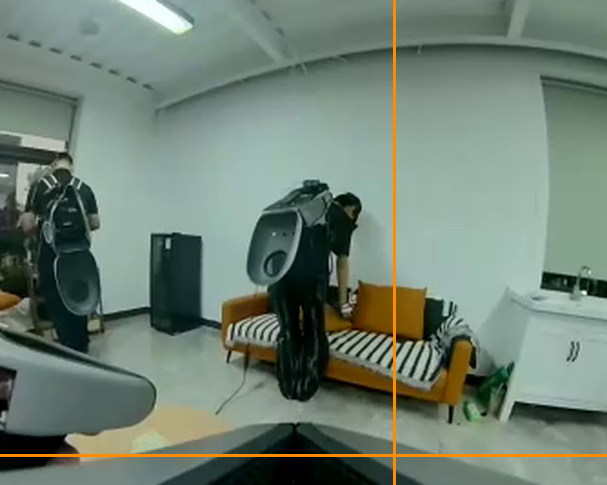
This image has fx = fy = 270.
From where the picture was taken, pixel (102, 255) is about 2.71 m away.
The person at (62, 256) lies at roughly 1.54 m from the camera.
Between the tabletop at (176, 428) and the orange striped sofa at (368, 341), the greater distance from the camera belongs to the orange striped sofa.
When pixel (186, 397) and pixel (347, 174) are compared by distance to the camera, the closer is pixel (186, 397).
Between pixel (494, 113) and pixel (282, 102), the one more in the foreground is pixel (494, 113).
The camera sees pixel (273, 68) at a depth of 2.42 m.
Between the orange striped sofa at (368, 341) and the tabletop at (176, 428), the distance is 1.28 m.
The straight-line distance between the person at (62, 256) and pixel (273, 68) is 2.36 m.
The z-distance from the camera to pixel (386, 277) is 2.05 m.
